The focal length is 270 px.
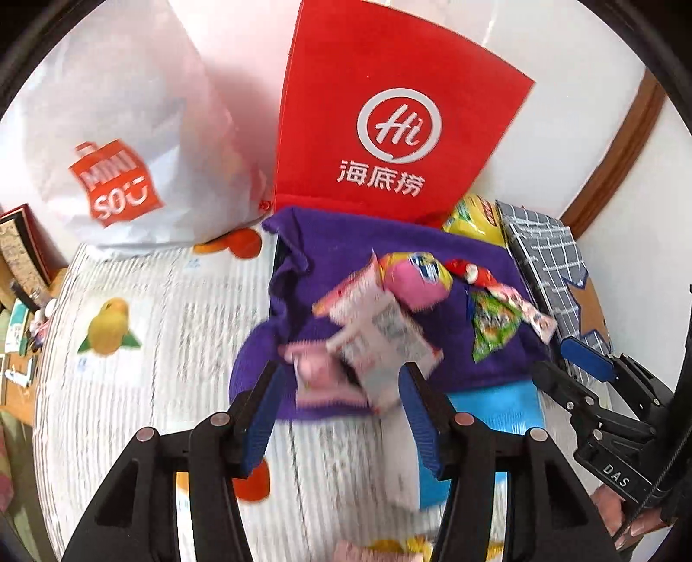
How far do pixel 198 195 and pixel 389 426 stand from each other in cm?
26.7

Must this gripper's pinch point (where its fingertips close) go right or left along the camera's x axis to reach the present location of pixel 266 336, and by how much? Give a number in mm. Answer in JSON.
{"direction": "left", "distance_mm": 57}

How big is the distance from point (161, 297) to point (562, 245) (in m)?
0.651

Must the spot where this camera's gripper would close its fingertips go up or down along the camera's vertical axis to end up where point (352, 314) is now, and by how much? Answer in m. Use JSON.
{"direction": "up", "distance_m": 0.024}

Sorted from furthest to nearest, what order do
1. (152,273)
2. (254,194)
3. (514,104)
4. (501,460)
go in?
(254,194) > (152,273) > (514,104) > (501,460)

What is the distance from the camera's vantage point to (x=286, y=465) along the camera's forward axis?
181 millimetres

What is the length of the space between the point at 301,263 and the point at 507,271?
0.959 ft

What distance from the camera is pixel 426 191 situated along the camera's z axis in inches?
10.99

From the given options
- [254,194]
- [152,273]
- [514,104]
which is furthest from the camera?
[254,194]

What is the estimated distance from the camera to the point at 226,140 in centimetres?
20.6

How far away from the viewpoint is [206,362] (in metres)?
0.209

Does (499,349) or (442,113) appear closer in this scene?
(442,113)

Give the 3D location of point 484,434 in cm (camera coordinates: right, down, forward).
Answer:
(4.3, 4.1, 6.5)

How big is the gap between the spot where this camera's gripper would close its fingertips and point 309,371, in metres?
0.060

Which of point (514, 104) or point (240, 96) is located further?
point (240, 96)

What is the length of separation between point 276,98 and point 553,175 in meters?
0.558

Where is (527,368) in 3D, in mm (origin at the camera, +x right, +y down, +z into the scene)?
(241, 87, 276)

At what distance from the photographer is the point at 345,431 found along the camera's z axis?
0.679 feet

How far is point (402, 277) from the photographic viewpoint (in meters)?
0.220

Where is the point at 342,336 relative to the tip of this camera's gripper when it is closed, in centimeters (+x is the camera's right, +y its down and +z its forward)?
(0.1, -0.6, 8.1)

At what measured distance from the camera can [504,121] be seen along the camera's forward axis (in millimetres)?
190

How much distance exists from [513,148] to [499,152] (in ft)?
0.111

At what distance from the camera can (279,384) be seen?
10.7 centimetres

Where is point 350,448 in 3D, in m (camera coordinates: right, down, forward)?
(0.008, 0.125, 0.199)

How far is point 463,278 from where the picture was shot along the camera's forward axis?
13.08 inches

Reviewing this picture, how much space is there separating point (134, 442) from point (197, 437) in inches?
0.93

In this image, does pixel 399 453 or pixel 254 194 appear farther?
pixel 254 194
